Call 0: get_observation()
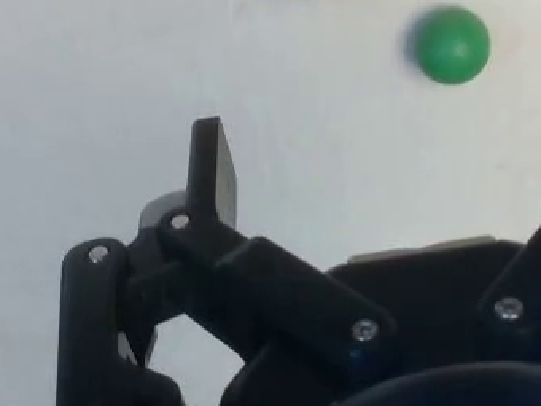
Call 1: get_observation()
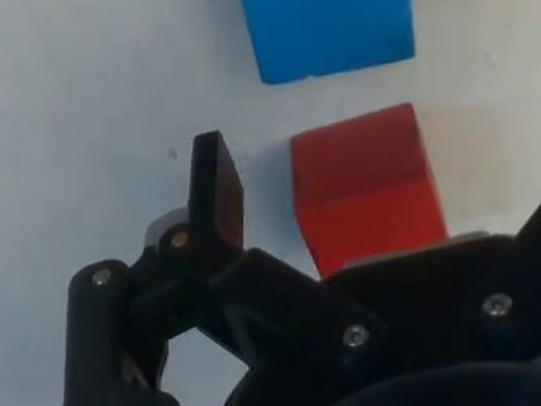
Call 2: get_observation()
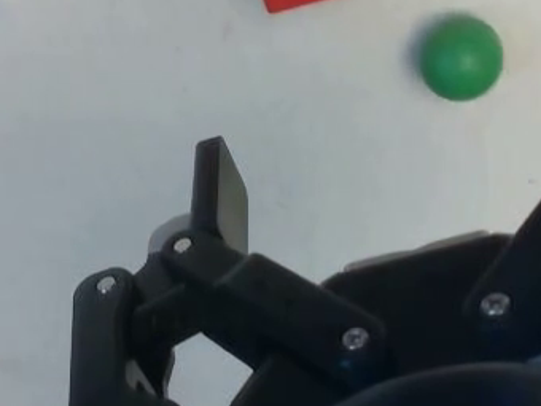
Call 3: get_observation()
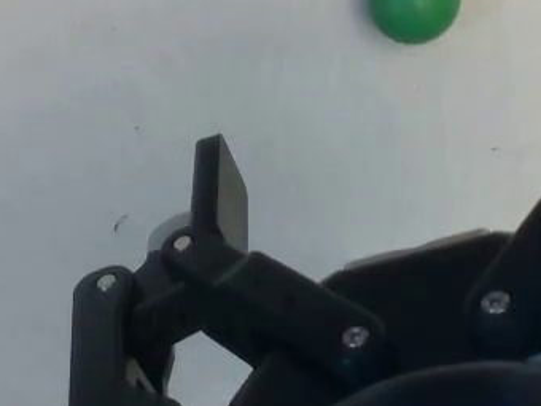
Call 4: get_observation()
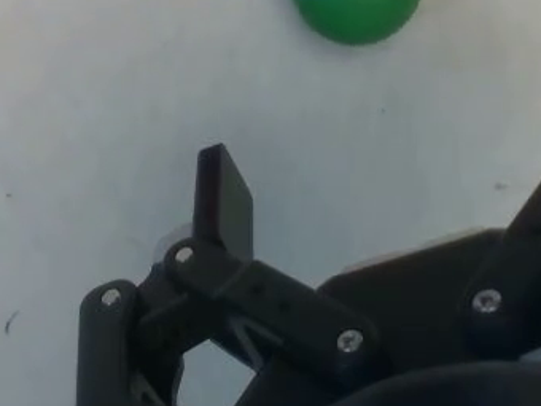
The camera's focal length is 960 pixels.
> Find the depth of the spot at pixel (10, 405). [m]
0.474
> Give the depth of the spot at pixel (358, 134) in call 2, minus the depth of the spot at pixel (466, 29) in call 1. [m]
0.218
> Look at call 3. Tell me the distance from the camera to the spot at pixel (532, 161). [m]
0.543
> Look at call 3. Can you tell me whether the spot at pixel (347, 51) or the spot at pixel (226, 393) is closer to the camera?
spot at pixel (347, 51)
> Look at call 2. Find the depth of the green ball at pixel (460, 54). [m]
0.492
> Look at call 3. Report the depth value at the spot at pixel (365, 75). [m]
0.515
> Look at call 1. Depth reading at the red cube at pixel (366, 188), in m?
0.338
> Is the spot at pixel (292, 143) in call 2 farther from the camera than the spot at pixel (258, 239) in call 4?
Yes
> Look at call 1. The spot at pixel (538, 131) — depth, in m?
0.379
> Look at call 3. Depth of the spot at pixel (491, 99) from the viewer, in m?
0.520
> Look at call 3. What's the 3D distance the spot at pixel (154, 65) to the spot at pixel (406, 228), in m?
0.178
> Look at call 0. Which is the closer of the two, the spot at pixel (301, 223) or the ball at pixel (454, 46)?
ball at pixel (454, 46)
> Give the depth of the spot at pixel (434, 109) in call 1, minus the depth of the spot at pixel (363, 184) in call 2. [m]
-0.223
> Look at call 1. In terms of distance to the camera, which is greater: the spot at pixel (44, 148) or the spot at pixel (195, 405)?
spot at pixel (195, 405)
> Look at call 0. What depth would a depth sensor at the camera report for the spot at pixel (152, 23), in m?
0.586
